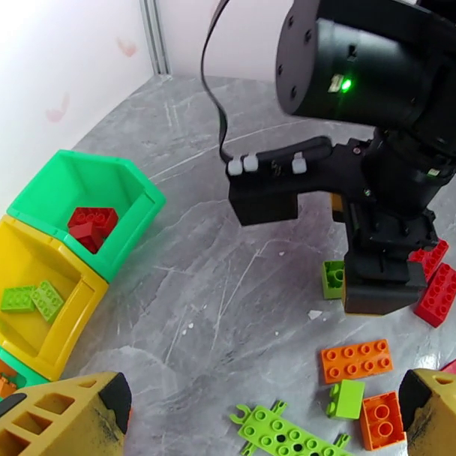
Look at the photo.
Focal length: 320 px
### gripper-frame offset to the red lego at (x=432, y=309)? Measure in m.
In the end effector's frame, the offset from the fingertips to the red lego at (x=432, y=309) is 0.162 meters right, 0.102 meters down and 0.148 meters forward.

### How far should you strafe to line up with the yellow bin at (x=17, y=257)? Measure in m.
Maybe 0.329 meters left.

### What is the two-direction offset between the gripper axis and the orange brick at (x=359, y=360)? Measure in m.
The gripper should go 0.082 meters right and 0.130 meters down.

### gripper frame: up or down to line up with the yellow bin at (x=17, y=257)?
To aim directly at the yellow bin at (x=17, y=257), the end effector must shift, in its own frame, down.

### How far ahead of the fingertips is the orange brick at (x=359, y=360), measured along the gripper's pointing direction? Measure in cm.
Approx. 11.8 centimeters.

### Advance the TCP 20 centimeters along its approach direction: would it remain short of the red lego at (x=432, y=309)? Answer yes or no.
No.

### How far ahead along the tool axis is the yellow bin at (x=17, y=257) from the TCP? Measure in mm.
Roughly 207 millimeters ahead of the tips.

